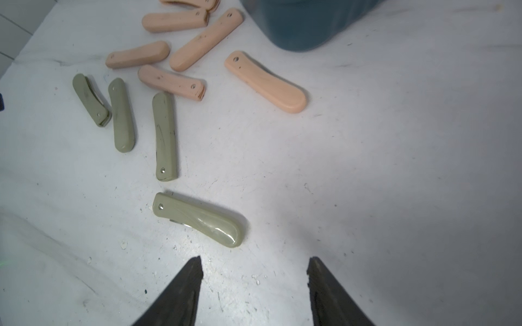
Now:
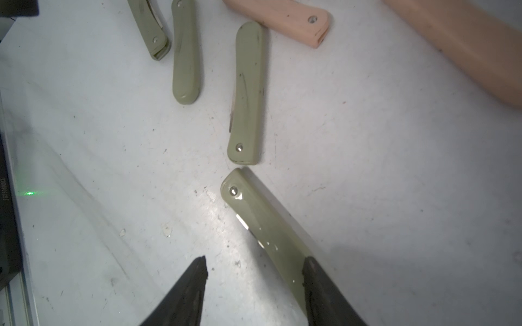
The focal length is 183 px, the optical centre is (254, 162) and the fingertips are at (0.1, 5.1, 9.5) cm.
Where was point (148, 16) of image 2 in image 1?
[92, 99]
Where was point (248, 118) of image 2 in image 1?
[165, 150]
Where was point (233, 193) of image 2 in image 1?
[160, 208]
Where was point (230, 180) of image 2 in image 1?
[157, 200]
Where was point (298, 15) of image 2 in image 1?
[185, 85]
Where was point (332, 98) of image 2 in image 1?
[212, 127]
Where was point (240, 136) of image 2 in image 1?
[162, 163]
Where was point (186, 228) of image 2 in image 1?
[137, 238]
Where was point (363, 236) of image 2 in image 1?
[240, 201]
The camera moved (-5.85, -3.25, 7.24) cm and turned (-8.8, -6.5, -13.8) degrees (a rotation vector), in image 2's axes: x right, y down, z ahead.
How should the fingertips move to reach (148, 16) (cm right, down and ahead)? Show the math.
Match in image 1: (92, 99)
Lens distortion: small, but non-square pixels can throw off triangulation
Depth by eye ≈ 17.5 cm
Right of the camera ≈ -10.1 cm
Down from the camera ≈ -13.1 cm
From the fingertips = (right, down, depth) - fingertips = (-10.1, -13.1, 17.5) - (0.1, 5.1, 9.5) = (-10.2, -18.2, 8.0) cm
Would the fingertips close on that exact spot? no
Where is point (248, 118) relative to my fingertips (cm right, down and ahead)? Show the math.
Match in image 1: (165, 150)
Lens distortion: small
Corrected for the turn = (165, 150) rotated by (8.8, 6.5, 13.8) degrees = (196, 104)
Parallax in x = 196 - 248 = -52 px
Pixels from centre = 196 - 254 = -58 px
Depth = (focal length · move right - pixels from centre · move ahead) / parallax = (183 · (-5.85) - (-58) · 7.24) / (-52) = (-1070.55 - (-419.92)) / (-52) = -650.63 / (-52) = 12.5 cm
Right of the camera ≈ -0.4 cm
Down from the camera ≈ -2.8 cm
From the fingertips = (right, down, depth) - fingertips = (-0.4, -2.8, 12.5) - (0.1, 5.1, 9.5) = (-0.5, -7.9, 3.0) cm
Would the fingertips close on that exact spot? no
